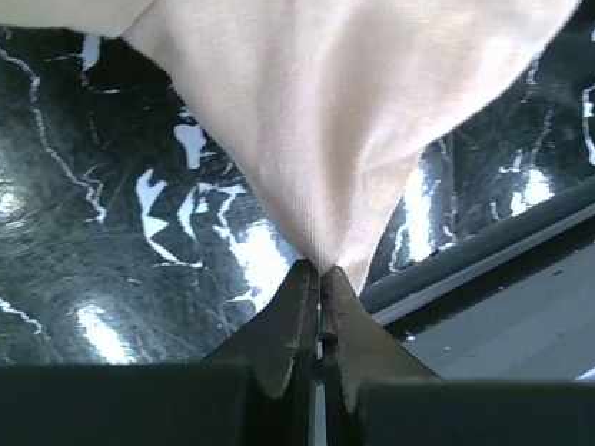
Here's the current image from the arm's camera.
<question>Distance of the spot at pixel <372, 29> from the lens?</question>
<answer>The depth is 12.5 cm.</answer>
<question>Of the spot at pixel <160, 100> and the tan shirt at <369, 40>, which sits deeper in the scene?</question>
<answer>I'd go with the spot at pixel <160, 100>.</answer>
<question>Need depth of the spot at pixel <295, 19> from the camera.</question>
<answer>Close to 11.9 cm.</answer>
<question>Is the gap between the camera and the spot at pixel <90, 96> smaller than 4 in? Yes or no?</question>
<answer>no</answer>
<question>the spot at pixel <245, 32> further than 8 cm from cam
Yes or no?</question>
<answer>yes</answer>
